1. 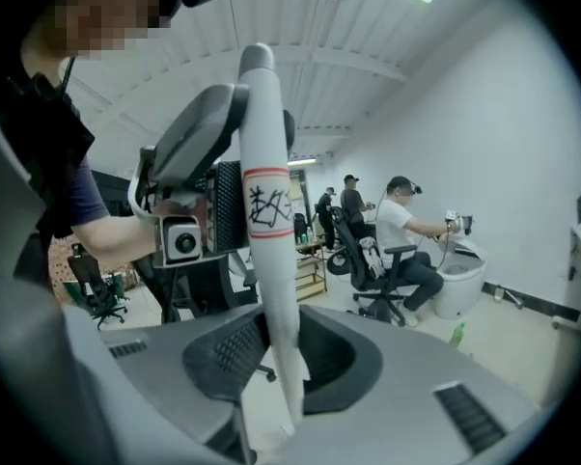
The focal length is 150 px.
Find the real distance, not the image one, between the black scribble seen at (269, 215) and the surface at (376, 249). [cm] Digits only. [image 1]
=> 141
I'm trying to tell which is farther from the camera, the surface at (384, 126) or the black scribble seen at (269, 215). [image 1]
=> surface at (384, 126)
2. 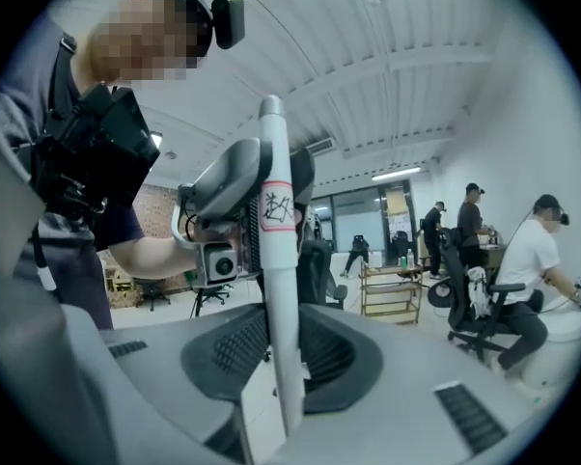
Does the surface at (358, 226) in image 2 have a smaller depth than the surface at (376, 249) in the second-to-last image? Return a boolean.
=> false
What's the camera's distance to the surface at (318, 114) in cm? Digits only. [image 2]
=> 177
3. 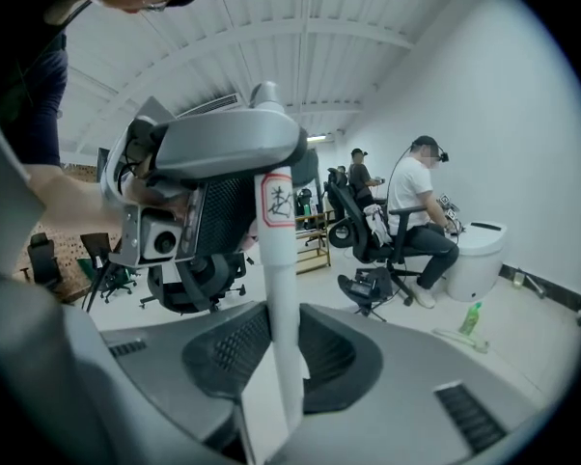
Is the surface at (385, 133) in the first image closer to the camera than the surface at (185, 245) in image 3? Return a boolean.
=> false
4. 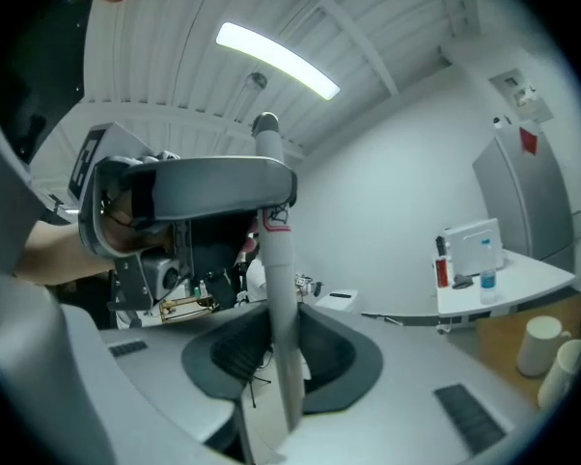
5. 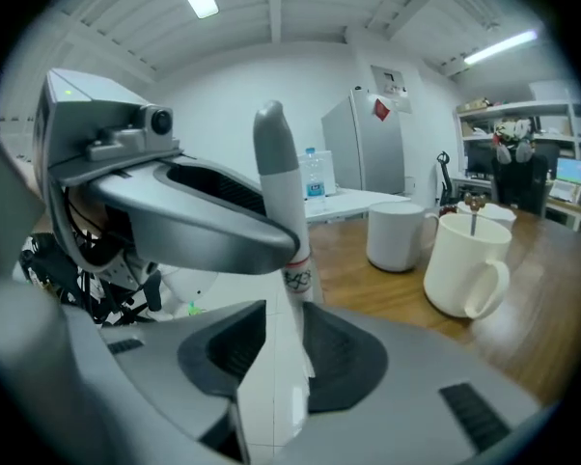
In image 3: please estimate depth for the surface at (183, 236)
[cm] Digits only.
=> 11
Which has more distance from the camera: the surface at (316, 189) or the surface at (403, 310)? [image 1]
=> surface at (316, 189)
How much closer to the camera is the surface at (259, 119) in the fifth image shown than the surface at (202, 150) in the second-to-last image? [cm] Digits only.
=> 192
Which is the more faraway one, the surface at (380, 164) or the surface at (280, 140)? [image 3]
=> surface at (380, 164)
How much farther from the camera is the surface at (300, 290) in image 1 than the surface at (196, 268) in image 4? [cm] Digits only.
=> 170
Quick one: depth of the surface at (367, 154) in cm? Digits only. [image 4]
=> 159
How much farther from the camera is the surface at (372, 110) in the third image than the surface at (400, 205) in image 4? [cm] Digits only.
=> 72
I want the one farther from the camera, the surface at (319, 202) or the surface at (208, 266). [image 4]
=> surface at (319, 202)
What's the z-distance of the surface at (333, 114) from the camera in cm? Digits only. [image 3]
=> 277
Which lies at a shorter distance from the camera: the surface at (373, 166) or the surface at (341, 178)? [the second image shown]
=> surface at (373, 166)
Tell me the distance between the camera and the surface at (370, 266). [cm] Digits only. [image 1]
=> 118
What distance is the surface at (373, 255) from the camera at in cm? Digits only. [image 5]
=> 21
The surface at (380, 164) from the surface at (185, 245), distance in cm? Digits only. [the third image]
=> 316
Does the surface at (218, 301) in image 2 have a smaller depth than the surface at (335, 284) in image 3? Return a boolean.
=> false
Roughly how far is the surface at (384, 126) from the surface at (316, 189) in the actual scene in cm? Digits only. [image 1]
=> 277
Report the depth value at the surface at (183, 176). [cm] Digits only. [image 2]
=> 300
